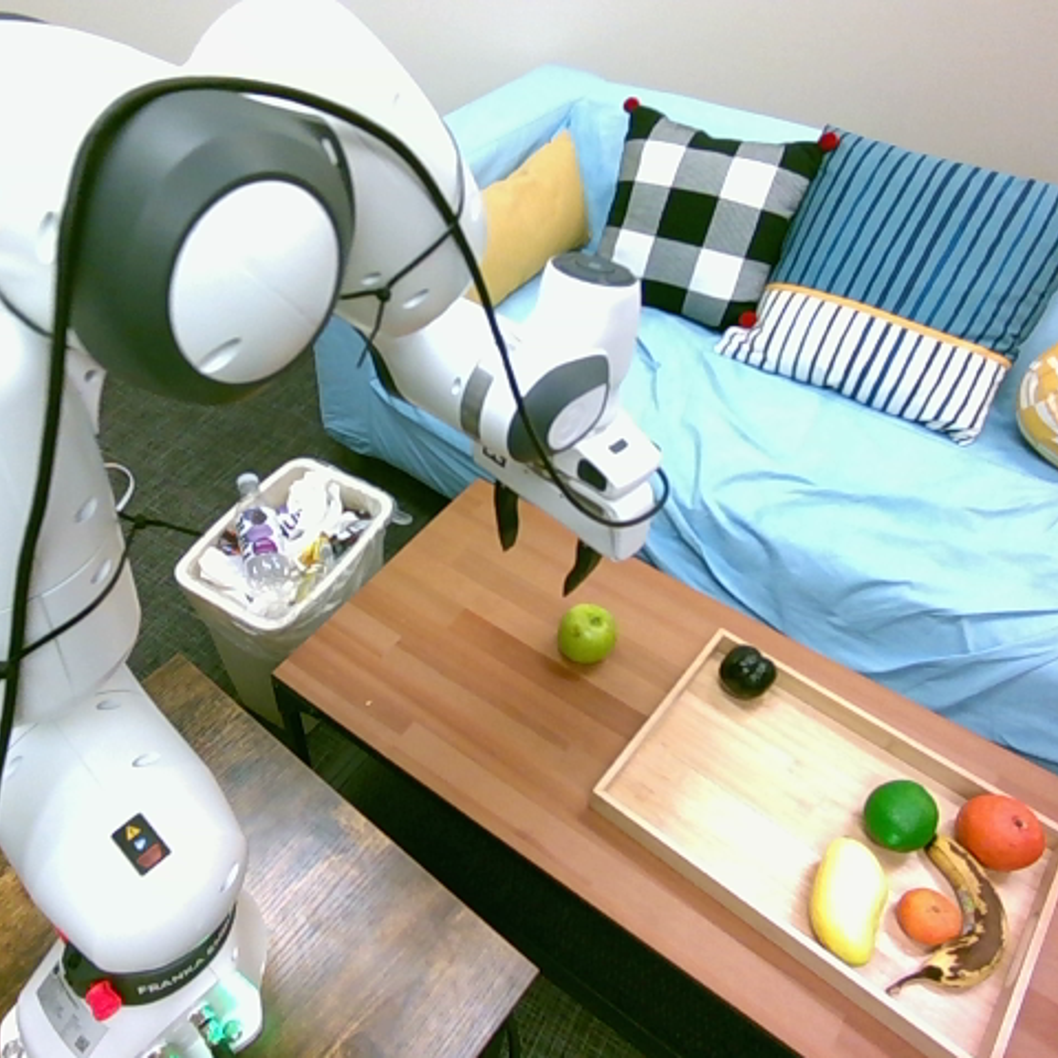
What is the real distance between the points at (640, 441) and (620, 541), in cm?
9.0
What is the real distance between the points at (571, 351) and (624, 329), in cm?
6.1
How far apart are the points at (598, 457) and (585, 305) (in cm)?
14.2
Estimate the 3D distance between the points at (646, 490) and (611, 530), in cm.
4.7
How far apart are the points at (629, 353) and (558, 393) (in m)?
0.107
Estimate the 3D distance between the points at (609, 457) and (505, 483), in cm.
16.2
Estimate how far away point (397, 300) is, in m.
0.472
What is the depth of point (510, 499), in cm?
90.9
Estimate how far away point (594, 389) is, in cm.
67.5
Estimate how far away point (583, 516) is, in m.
0.819
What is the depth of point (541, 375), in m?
0.650
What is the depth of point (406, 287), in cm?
46.4
